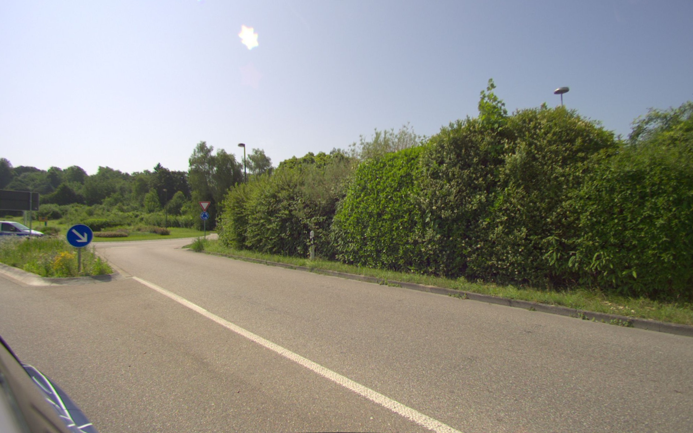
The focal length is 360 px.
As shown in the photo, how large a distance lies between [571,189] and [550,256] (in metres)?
1.24

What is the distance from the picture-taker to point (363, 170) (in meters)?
11.2

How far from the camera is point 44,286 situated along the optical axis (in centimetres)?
838

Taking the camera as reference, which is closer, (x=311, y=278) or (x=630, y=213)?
(x=630, y=213)

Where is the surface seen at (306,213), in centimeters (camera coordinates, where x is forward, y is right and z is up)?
(1340, -129, 8)

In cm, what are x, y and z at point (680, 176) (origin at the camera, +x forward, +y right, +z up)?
(548, 516, 58)

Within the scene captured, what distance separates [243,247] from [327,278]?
7.91m

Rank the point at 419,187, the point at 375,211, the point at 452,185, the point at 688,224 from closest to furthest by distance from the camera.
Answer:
the point at 688,224 < the point at 452,185 < the point at 419,187 < the point at 375,211

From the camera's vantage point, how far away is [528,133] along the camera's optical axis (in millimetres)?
7348

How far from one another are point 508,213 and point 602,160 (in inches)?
69.9

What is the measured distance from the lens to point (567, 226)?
22.0 feet

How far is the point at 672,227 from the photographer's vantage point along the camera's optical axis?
5389 millimetres

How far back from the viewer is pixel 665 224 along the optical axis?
5493mm

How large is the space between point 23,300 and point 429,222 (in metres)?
8.65

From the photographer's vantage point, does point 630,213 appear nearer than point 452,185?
Yes

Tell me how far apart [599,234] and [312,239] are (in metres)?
8.03

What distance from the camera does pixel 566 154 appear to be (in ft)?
21.8

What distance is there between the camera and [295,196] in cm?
1304

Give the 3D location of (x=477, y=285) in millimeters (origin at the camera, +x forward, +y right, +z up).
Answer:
(8005, 3034, -1511)

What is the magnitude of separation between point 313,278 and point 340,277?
109cm

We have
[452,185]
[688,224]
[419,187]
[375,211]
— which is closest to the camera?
[688,224]

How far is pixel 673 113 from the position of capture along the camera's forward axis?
251 inches

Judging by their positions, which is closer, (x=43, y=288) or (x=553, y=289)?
(x=553, y=289)
